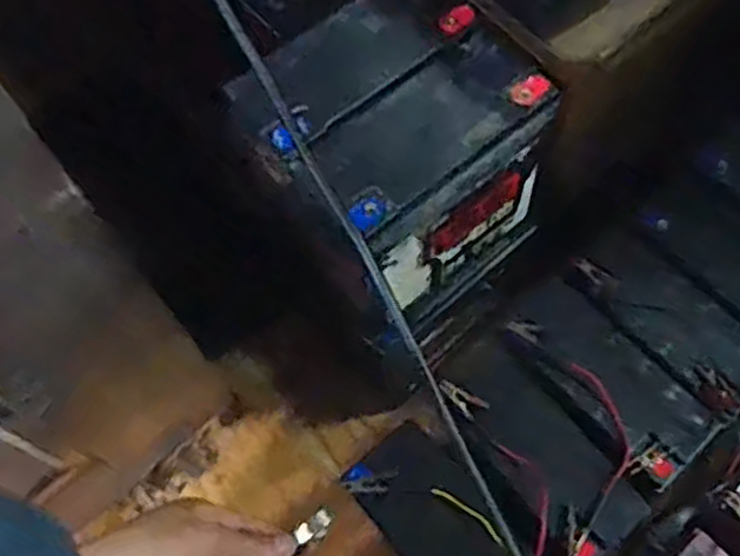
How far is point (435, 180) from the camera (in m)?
0.55
